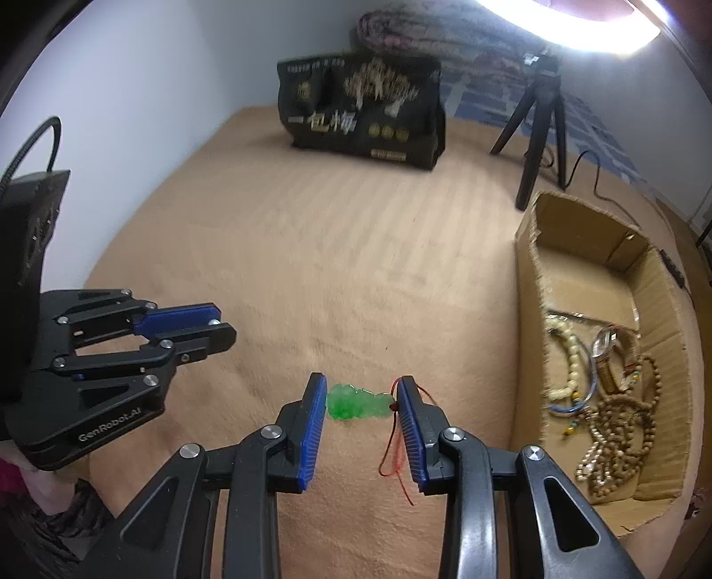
Prompt: Report the depth value at the spot at pixel (246, 429). I need it in cm.
Response: 17.9 cm

Prompt: In this picture, how far from the camera is the spot at pixel (191, 132)? I need it in cm.
Response: 40.5 cm

Prompt: Say the depth of the spot at pixel (350, 528). I need it in cm.
Response: 14.0 cm

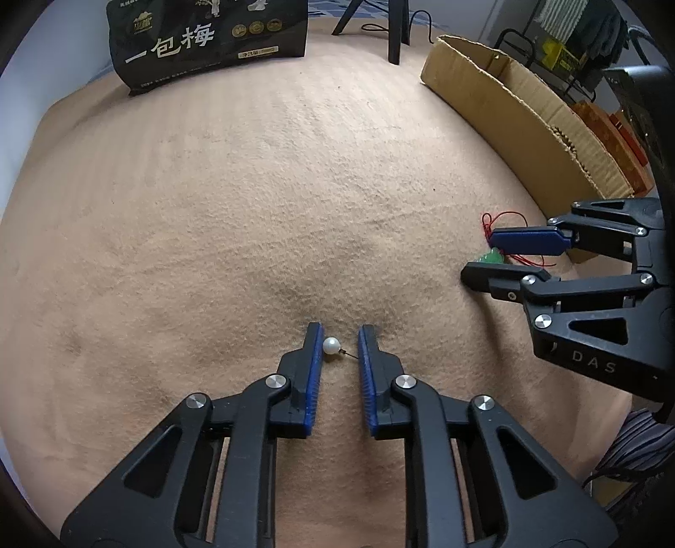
Prompt: Report the depth value at the spot at pixel (408, 116). I need it in cm.
Response: 19.5 cm

Prompt: In this picture, how far from the camera is the spot at pixel (520, 236)? I need it in cm.
Response: 13.3 cm

Prompt: Say the depth of the spot at pixel (560, 291). I need it in cm.
Response: 7.9 cm

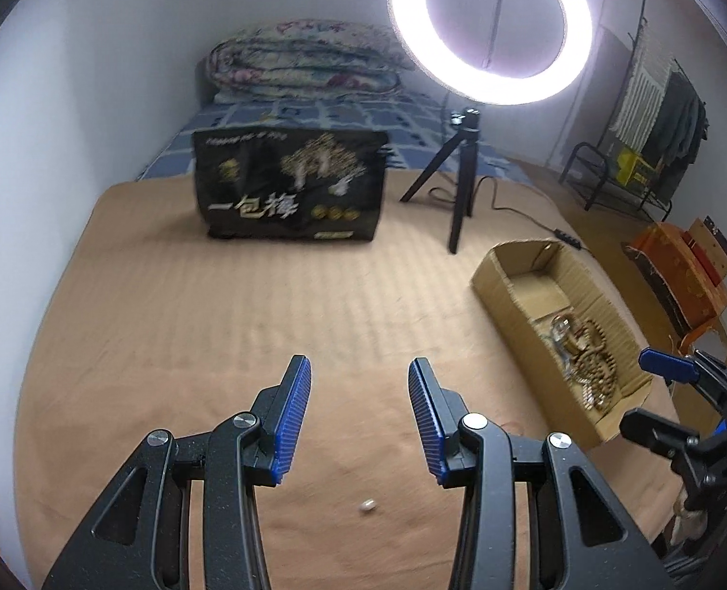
Prompt: Report the depth value at the spot at pixel (521, 209). I need it in cm.
Response: 54.5 cm

Prompt: In this picture, how far from the camera is the spot at pixel (193, 433)? I need it in cm.
Response: 20.8 cm

Prompt: Say the depth of the spot at pixel (533, 137). I need it in cm.
Response: 162.2 cm

